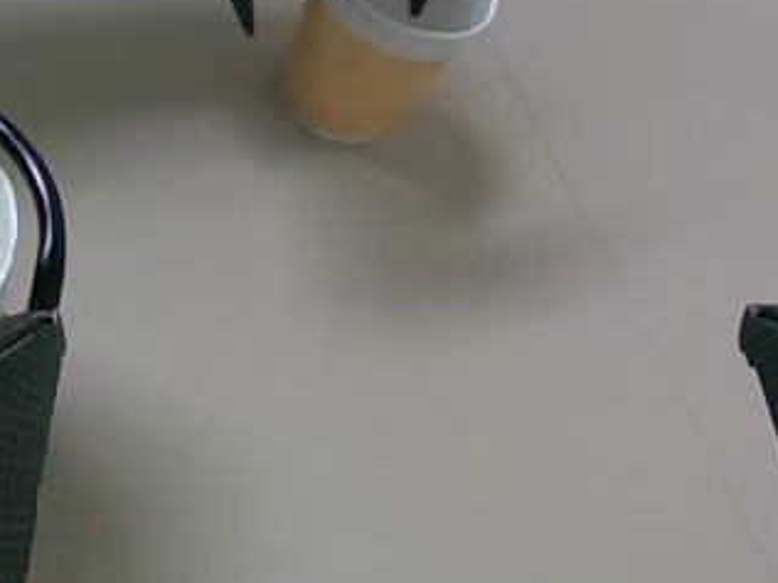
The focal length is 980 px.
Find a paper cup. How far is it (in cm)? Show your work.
Location: (365, 60)
Edge pixels: (305, 3), (461, 50)
Span in pixels = √((461 - 305)² + (50 - 3)²) = 163 px
Actual span ≈ 6.6 cm
Distance = focal length · actual span / span in pixels = 980 · 6.6 / 163 = 39.7 cm
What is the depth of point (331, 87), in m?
0.41
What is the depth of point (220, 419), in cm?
34.8
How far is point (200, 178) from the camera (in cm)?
39.5
